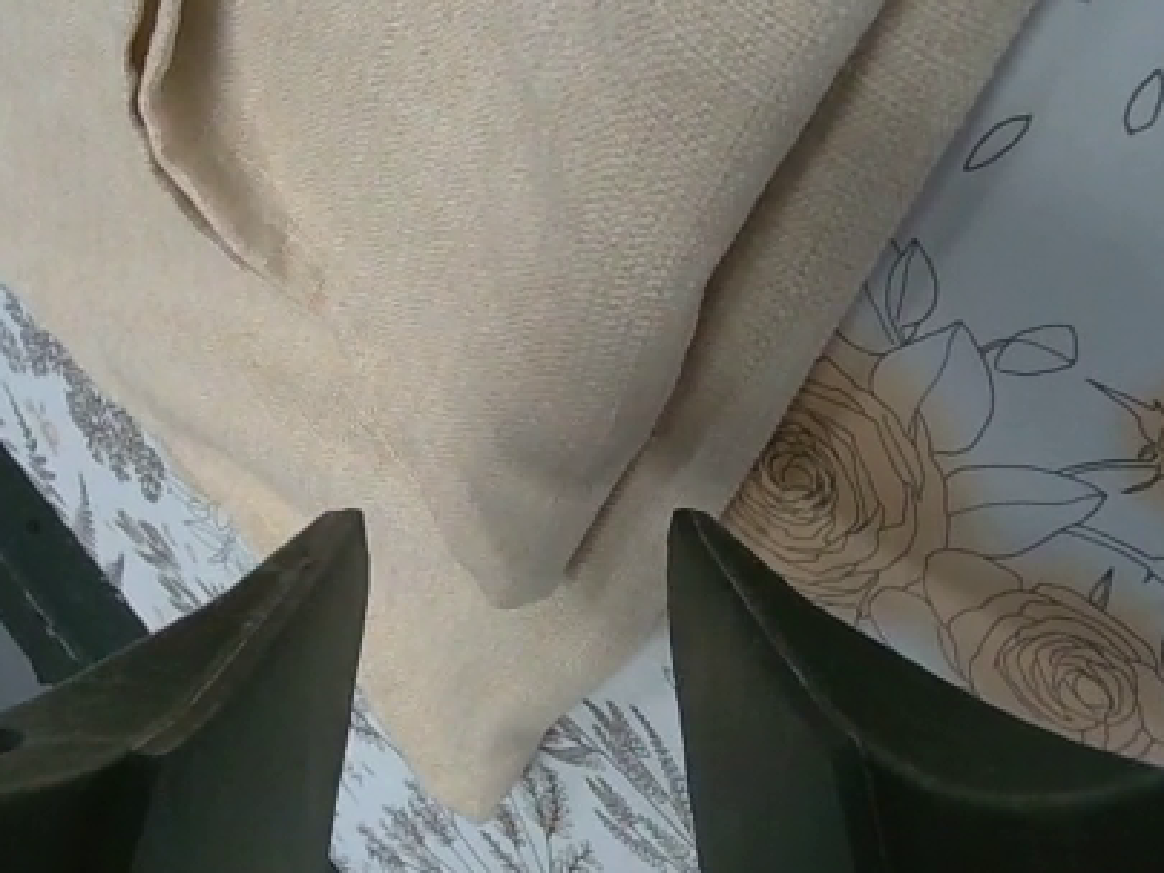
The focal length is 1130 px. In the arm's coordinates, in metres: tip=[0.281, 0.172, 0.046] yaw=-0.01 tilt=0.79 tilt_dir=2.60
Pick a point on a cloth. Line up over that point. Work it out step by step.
Cloth: at (366, 50)
Where the gripper would land: (597, 480)
Error right in the image ≈ -0.056 m
Error up in the image ≈ 0.050 m
Image right, in the arm's axes = (cos(yaw), sin(yaw)) = (cos(-0.01), sin(-0.01)) = (1.000, -0.010)
Image up, in the arm's axes = (-sin(yaw), cos(yaw)) = (0.010, 1.000)
Move = error right × image right + error up × image up = -0.056 × (1.000, -0.010) + 0.050 × (0.010, 1.000) = (-0.056, 0.051) m
Target = tip + move = (0.281, 0.172) + (-0.056, 0.051) = (0.225, 0.223) m
Length of the move = √((-0.056)² + 0.051²) = 0.076 m
Lined up before moving (within 0.02 m)? 0.076 ≥ 0.02, so no
